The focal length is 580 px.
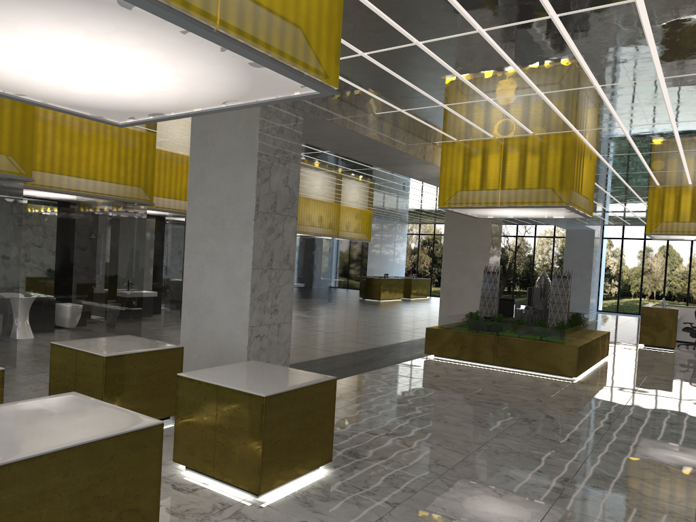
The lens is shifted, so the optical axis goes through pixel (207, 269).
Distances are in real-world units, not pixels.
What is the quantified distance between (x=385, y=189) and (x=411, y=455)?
20413 mm

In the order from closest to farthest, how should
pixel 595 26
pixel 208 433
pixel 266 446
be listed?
pixel 266 446, pixel 208 433, pixel 595 26

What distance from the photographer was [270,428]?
6138mm

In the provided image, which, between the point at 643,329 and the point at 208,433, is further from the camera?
the point at 643,329

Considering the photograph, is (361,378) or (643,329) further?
(643,329)

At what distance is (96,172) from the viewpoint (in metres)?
15.0

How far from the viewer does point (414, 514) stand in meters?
6.05

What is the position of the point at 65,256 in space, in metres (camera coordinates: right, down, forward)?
(-4.40, -0.41, 18.03)

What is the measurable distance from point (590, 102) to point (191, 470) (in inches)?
411

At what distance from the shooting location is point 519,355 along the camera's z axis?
48.1ft

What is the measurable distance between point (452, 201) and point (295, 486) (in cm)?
1130

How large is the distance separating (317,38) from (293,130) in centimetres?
575

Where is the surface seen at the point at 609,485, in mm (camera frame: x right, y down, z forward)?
(4957, 2665, 7162)

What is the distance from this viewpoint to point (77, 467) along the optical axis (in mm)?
4275

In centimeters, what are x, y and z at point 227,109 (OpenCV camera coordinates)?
(22, -169, 614)

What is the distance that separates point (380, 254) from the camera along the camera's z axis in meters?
44.6

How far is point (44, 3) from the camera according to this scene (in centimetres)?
372

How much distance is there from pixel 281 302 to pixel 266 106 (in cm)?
353

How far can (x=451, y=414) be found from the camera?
33.4ft

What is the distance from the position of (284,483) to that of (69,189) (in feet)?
33.1

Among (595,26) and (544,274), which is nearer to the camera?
(595,26)

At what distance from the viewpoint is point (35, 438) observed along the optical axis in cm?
432

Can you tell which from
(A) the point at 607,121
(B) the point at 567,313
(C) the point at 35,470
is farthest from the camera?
(B) the point at 567,313
